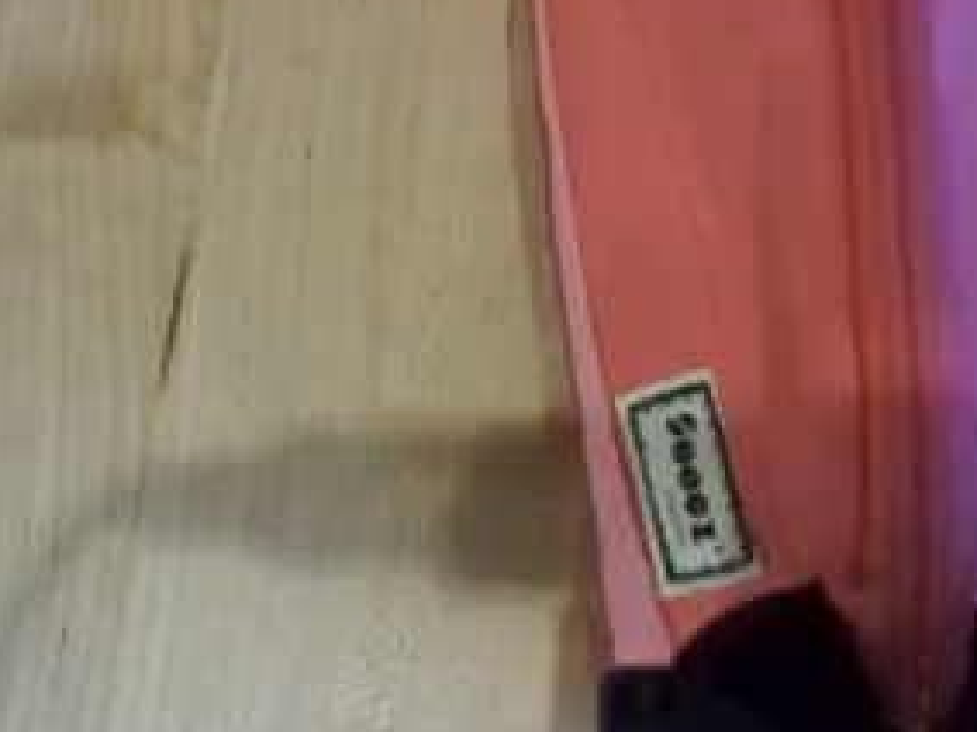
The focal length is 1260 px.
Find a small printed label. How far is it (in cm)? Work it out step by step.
Location: (674, 433)
Endpoints: (658, 386), (712, 586)
Span in pixels = sqrt((712 - 658)^2 + (586 - 386)^2) = 207 px
Real span: about 3.6 cm
Distance = focal length * real span / span in pixels = 1260 * 3.6 / 207 = 21.9 cm
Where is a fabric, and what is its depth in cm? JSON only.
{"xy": [775, 43], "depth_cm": 19.7}
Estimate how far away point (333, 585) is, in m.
0.258
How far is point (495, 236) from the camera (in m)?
0.265
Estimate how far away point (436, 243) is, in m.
0.264
